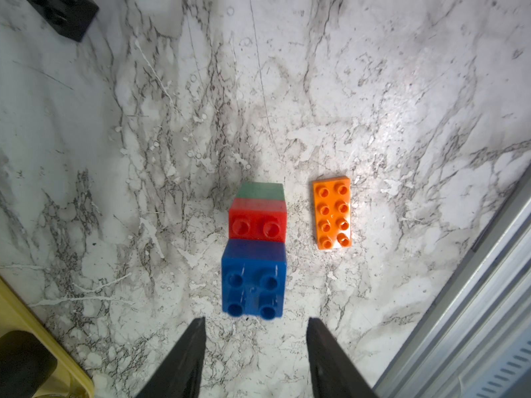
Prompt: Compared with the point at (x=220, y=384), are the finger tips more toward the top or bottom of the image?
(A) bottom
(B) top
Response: B

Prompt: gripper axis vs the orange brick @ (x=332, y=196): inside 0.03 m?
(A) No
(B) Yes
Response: A

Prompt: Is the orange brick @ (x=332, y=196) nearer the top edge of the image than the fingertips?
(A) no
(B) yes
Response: B

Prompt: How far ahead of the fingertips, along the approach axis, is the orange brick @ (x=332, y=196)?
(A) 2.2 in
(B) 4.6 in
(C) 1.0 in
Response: B

